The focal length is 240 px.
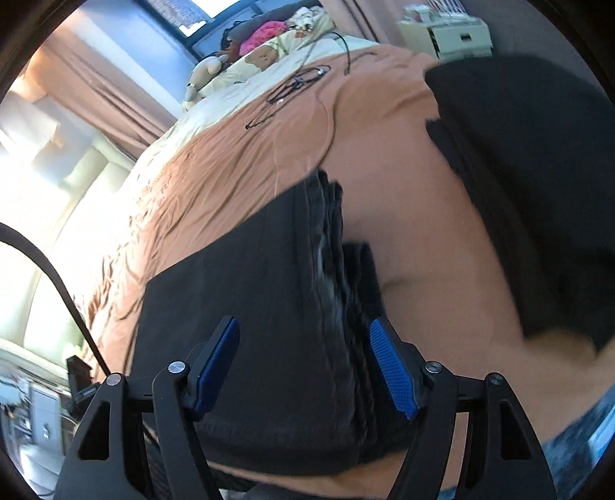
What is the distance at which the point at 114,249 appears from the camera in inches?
27.10

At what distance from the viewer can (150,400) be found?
0.058m

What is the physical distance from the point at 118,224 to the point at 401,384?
1.078 meters

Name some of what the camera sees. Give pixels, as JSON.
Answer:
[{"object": "pants", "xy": [331, 269]}]

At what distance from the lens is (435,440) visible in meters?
0.041

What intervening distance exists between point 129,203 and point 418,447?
1.194 metres

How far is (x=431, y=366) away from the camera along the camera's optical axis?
72 mm

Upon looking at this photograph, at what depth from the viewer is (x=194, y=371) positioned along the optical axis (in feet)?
0.230

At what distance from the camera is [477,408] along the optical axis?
0.182 feet

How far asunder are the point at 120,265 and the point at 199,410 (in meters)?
0.871

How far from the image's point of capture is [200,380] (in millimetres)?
67

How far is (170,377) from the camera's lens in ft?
0.208

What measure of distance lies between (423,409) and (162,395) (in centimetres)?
8.0

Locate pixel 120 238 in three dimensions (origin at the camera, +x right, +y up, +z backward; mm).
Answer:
(-706, 71, -706)

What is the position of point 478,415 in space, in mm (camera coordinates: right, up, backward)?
(61, -56, -53)
